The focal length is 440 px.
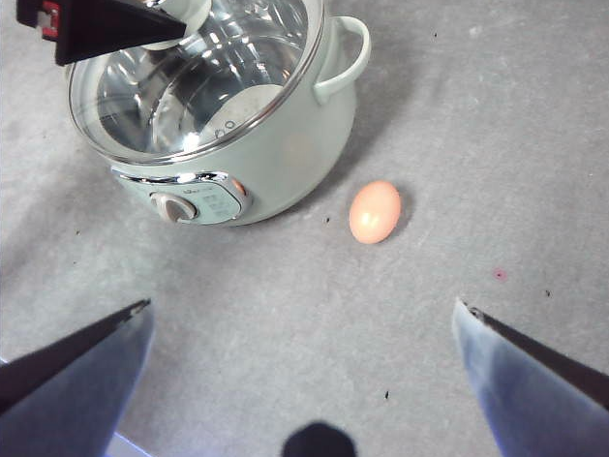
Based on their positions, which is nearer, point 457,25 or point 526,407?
point 526,407

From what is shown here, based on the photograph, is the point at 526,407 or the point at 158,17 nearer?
the point at 526,407

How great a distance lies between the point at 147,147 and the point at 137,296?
151 mm

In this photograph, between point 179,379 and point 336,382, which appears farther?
point 179,379

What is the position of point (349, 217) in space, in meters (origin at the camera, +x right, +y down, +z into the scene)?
(0.042, -0.011, 0.414)

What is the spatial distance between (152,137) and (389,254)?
259 mm

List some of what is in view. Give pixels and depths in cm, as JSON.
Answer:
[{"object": "pot", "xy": [277, 142], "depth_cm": 33.9}]

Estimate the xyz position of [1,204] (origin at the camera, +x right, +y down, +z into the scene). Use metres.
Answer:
(-0.386, -0.030, 0.567)

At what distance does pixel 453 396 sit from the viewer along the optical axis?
1.078 feet

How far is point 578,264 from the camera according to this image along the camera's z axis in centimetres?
33.6

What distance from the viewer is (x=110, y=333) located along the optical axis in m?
0.10

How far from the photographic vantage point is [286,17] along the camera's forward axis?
39.1cm

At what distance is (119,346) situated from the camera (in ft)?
0.34

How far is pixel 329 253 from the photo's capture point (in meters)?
0.41

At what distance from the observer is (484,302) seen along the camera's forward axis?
1.139 ft

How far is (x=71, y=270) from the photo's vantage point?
490 mm

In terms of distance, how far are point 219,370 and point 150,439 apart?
82mm

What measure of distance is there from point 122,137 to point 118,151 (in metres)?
0.05
